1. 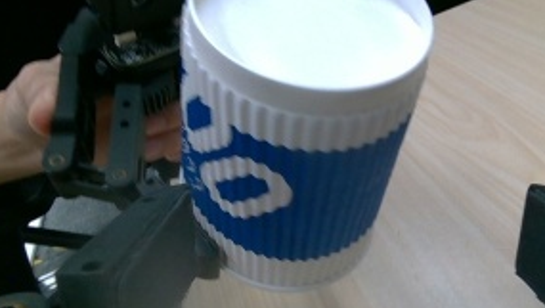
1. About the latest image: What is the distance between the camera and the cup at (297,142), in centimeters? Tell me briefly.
About 9.7 centimeters from the camera.
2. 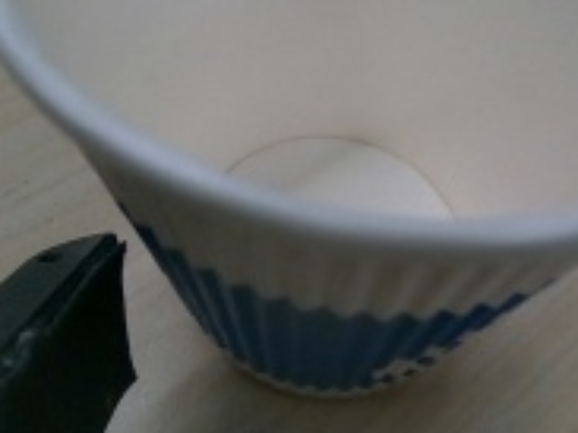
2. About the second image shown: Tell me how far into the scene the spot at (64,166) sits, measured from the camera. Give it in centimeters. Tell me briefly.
Depth: 15.3 centimeters.
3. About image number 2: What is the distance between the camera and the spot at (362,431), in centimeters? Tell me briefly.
Estimated at 13.0 centimeters.
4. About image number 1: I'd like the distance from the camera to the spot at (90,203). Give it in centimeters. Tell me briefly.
Estimated at 165.3 centimeters.
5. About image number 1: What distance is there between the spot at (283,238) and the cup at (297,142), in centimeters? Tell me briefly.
Close to 3.6 centimeters.
